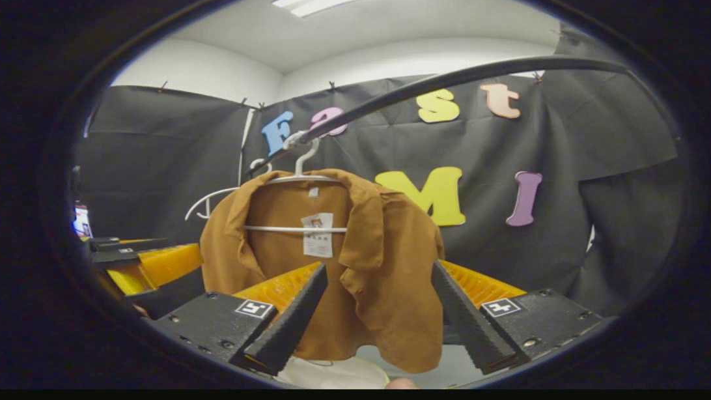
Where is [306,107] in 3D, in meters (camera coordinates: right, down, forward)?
(-0.307, -0.617, 1.108)

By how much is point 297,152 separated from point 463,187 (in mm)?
895

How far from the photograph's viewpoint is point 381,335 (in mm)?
267

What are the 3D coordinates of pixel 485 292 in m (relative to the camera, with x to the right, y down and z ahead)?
(0.066, 0.056, 0.084)

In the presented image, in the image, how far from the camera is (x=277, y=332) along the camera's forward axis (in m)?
0.062

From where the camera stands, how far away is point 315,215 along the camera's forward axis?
0.314 meters

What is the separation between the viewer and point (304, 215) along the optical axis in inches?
12.46

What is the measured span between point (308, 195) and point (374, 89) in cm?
88.1

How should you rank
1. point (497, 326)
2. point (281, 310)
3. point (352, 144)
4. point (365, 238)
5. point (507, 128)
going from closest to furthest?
point (497, 326) → point (281, 310) → point (365, 238) → point (507, 128) → point (352, 144)

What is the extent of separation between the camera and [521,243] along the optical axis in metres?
0.666

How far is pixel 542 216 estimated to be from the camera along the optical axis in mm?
620

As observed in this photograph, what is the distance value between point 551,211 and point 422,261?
32.34 inches

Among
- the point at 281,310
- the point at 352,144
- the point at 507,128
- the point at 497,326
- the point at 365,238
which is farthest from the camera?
the point at 352,144

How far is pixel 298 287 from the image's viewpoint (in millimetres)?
109

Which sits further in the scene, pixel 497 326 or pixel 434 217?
pixel 434 217

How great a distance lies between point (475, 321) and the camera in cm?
6.1

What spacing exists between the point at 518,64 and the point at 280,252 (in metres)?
0.397

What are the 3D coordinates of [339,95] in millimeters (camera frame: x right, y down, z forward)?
(-102, -647, 1009)

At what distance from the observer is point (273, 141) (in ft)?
4.024

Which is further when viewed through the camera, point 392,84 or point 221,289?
point 392,84

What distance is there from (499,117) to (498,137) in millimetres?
118

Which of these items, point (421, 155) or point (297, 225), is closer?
point (297, 225)

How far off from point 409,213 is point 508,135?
2.500 feet
